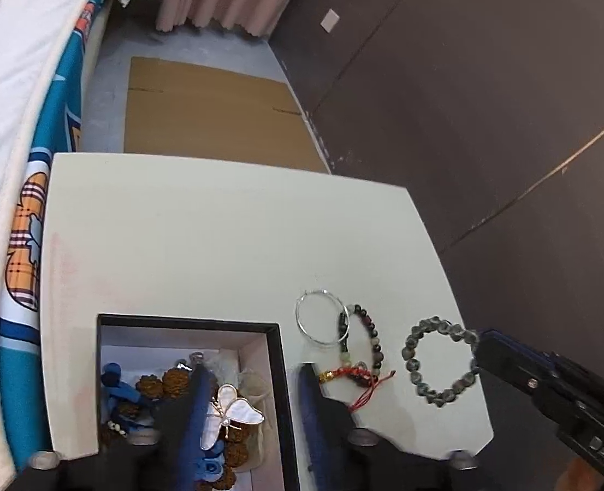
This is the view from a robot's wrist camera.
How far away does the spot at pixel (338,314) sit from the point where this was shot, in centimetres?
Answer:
Roughly 30.0cm from the viewpoint.
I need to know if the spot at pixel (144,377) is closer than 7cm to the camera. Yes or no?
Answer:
No.
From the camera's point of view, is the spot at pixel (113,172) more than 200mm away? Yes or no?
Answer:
Yes.
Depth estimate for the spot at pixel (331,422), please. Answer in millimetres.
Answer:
Around 82mm.
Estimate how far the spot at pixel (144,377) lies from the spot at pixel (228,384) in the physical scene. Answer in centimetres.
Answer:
It comes to 5.3cm.
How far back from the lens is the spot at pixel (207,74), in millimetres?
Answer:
1172mm.
